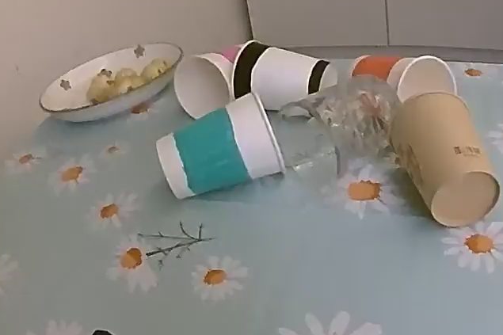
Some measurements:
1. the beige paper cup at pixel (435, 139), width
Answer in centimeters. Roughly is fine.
5 centimeters.
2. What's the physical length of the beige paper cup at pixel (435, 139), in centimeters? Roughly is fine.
10 centimeters.
